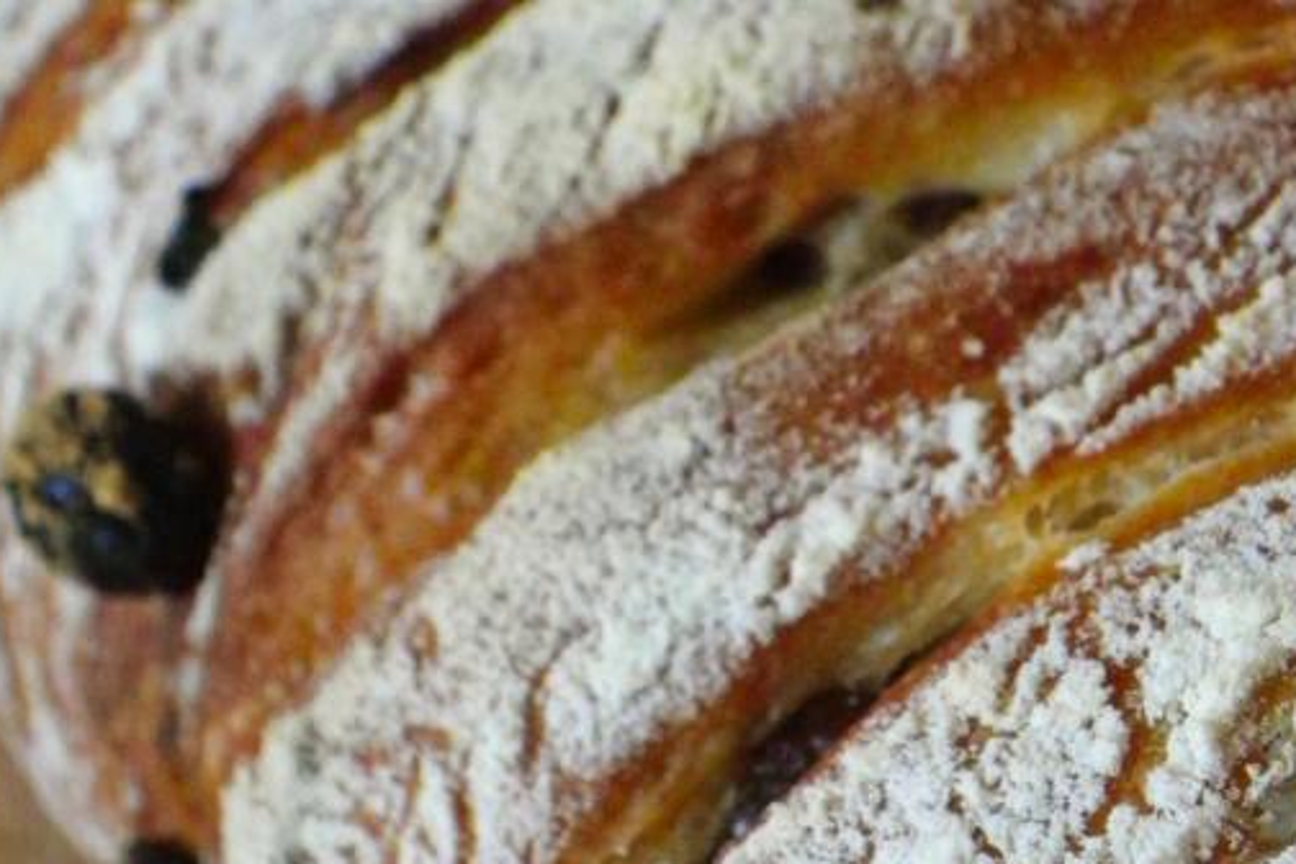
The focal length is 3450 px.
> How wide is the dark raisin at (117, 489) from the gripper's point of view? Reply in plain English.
I'd put it at 0.010 metres.
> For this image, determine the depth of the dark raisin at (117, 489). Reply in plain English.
Close to 0.184 metres.
